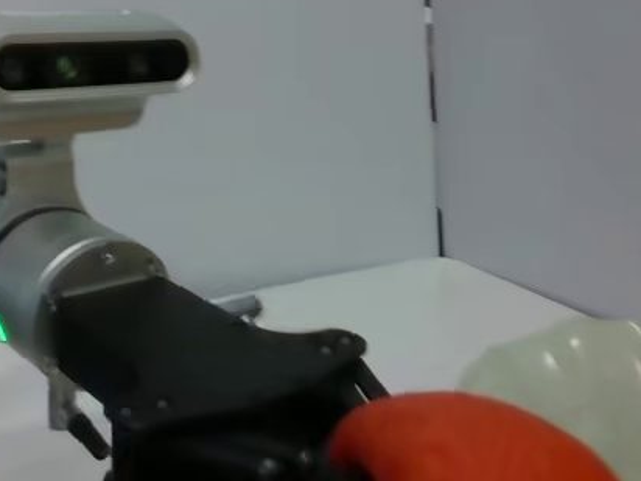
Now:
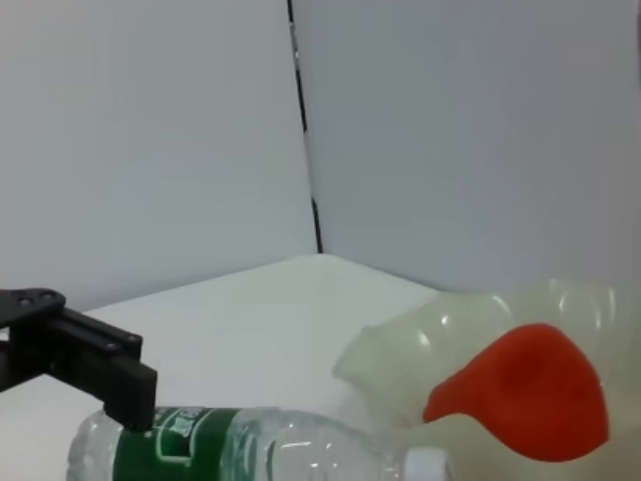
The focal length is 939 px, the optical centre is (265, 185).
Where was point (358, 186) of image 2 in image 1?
[486, 192]
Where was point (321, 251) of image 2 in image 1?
[443, 254]
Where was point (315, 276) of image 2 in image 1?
[437, 282]
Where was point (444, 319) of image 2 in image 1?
[573, 342]
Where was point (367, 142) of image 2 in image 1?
[499, 148]
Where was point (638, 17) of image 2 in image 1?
out of view
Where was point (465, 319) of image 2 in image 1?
[597, 344]
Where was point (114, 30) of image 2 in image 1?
[249, 24]
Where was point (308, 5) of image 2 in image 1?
[446, 5]
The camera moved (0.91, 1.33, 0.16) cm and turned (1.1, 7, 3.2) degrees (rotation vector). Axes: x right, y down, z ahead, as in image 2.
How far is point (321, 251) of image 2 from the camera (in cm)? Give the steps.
In image 1: (443, 254)
Lens distortion: small
With the camera's turn undone = (443, 254) rotated by (-1.1, -7, -3.2) degrees = (331, 264)
Parallax in y = 264 − 251 = 13 px
Pixels from centre = 264 − 185 = 79 px
Depth = (focal length × move down − pixels from centre × move ahead) ÷ parallax = (939 × 1.33 − 79 × 0.16) ÷ 13 = (1248.87 − 12.64) ÷ 13 = 1236.23 ÷ 13 = 95.1 cm
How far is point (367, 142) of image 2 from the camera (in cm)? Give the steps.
In image 1: (499, 148)
Lens distortion: small
With the camera's turn undone = (499, 148) rotated by (-1.1, -7, -3.2) degrees = (378, 157)
Parallax in y = 157 − 142 = 15 px
Pixels from centre = 157 − 185 = -28 px
Depth = (focal length × move down − pixels from centre × move ahead) ÷ parallax = (939 × 1.33 − (-28) × 0.16) ÷ 15 = (1248.87 − (-4.48)) ÷ 15 = 1253.35 ÷ 15 = 83.6 cm
